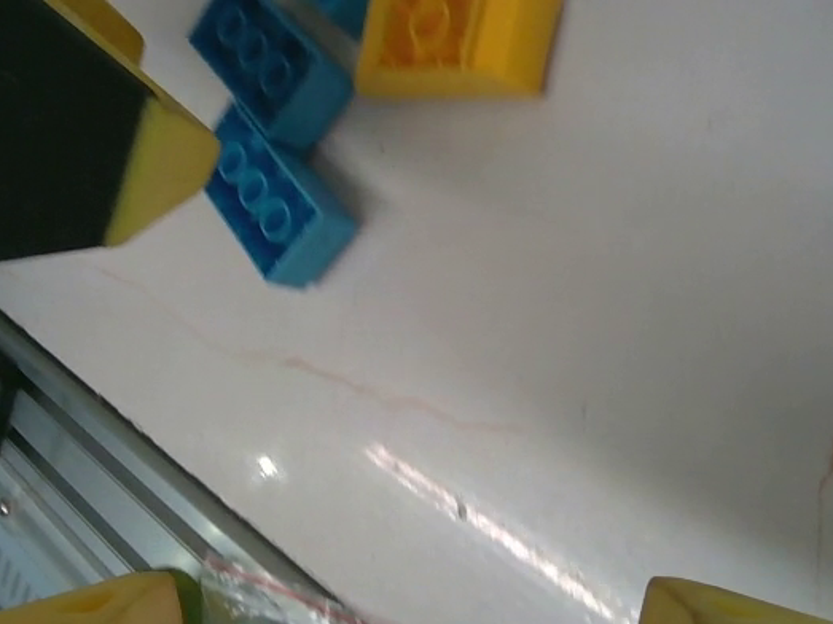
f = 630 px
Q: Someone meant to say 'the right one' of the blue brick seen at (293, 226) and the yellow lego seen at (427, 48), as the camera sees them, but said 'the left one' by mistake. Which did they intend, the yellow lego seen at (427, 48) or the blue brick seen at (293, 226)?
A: the yellow lego
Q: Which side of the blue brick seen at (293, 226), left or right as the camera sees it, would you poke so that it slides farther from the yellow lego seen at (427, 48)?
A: right
